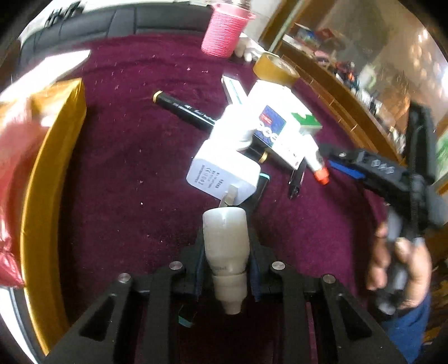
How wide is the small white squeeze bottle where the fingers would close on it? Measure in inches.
About 0.9 in
